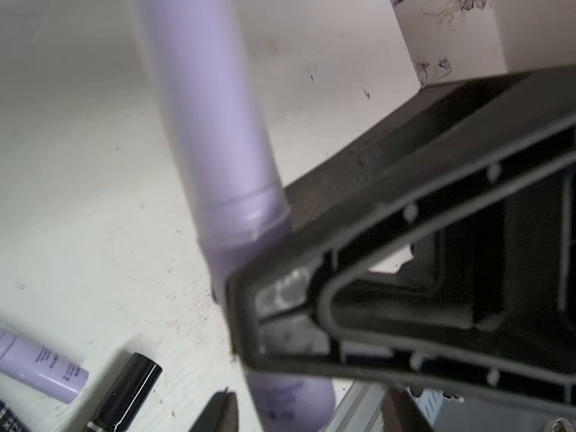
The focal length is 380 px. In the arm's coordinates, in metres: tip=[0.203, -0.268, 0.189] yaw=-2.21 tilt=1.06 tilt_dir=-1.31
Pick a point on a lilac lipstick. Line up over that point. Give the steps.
Lilac lipstick: at (211, 111)
Where the gripper would land: (71, 355)
Offset right in the image ~ -0.051 m (measured parallel to the ground, though from here the point appears right of the landing spot)
Offset up in the image ~ 0.048 m
Image right, in the arm's axes = (cos(yaw), sin(yaw)) = (cos(-2.21), sin(-2.21)) = (-0.597, -0.803)
Image up, in the arm's axes = (-sin(yaw), cos(yaw)) = (0.803, -0.597)
Move = offset right * image right + offset up * image up = -0.051 * (-0.597, -0.803) + 0.048 * (0.803, -0.597) = (0.069, 0.012) m
Target = tip + move = (0.203, -0.268) + (0.069, 0.012) = (0.272, -0.256) m
Distance to move = sqrt(0.069**2 + 0.012**2) = 0.070 m
Lined up before moving (within 0.02 m)? 0.070 >= 0.02, so no
